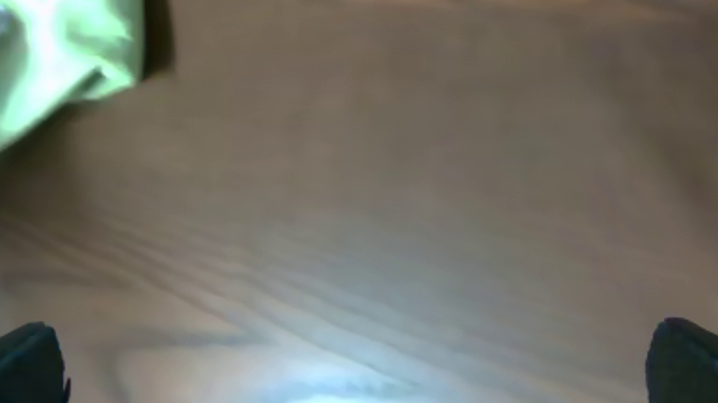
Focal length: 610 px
Which is the more distant of the point at <687, 149> and the cloth near <45, 28>? Format: JSON -> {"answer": "cloth near <45, 28>"}
Depth estimate for the point at <4, 400>, please. (in centimetres) Format: JSON -> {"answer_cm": 8.2}
How far does the point at <294, 342> lie from the point of view of this shot in centimetres? Format: JSON -> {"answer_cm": 29.9}
Say the depth of the point at <579, 272>. (in centimetres) Format: JSON -> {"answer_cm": 25.6}
From this vantage point, how far off is the point at <611, 88> in centimetres? Format: JSON -> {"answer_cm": 26.0}
What's the spatial distance between the cloth near <45, 28> and the point at <4, 400> in centimetres? Format: JSON -> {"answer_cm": 31.9}
Depth reading at the point at <116, 34> in centimetres? Format: JSON -> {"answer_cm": 33.1}
The point at <456, 324> — depth in centimetres? Format: JSON -> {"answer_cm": 27.2}
